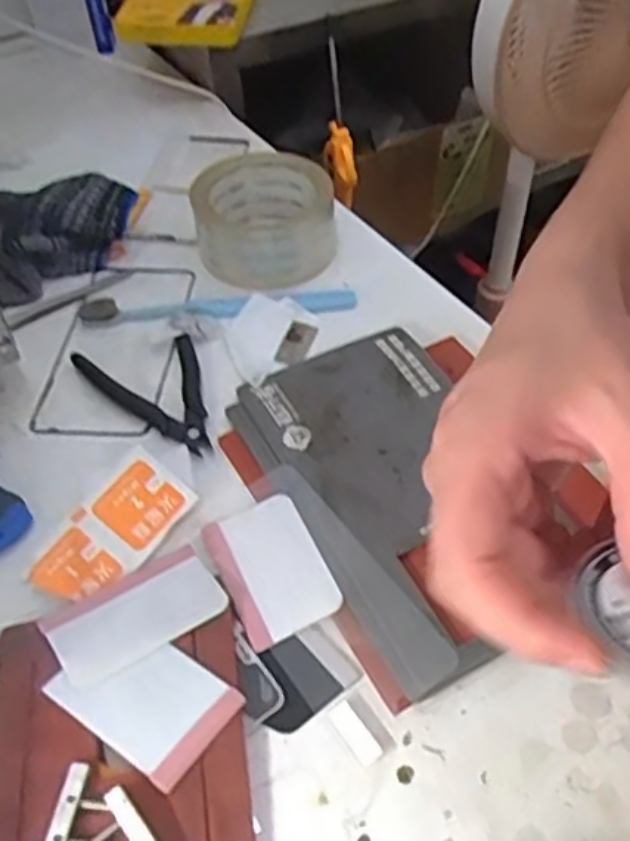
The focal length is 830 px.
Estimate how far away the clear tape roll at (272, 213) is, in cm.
60.1
